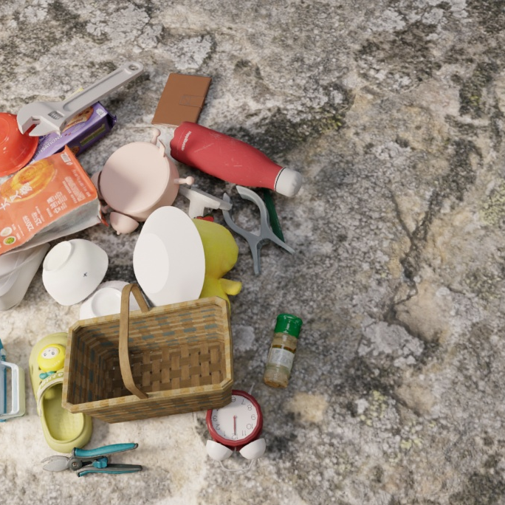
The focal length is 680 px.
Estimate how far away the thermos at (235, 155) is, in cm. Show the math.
Edges: (173, 136), (300, 188)
True size parallel to the image plane ≈ 23.5 cm
Apparent size = √((300 − 173)² + (188 − 136)²) = 137 px
Distance = focal length × true size ÷ apparent size = 680 × 23.5 ÷ 137 = 116.6 cm
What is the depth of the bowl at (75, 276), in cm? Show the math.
Edges: (75, 238), (75, 304)
True size parallel to the image plane ≈ 10.6 cm
Apparent size = 304 − 238 = 66 px
Distance = focal length × true size ÷ apparent size = 680 × 10.6 ÷ 66 = 109.2 cm
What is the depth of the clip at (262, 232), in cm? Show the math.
Edges: (237, 185), (256, 275)
True size parallel to the image plane ≈ 15.3 cm
Apparent size = √((256 − 237)² + (275 − 185)²) = 92 px
Distance = focal length × true size ÷ apparent size = 680 × 15.3 ÷ 92 = 113.1 cm
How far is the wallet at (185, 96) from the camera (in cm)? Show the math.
Edges: (191, 74), (174, 126)
True size parallel to the image plane ≈ 10.1 cm
Apparent size = √((191 − 174)² + (126 − 74)²) = 55 px
Distance = focal length × true size ÷ apparent size = 680 × 10.1 ÷ 55 = 124.9 cm
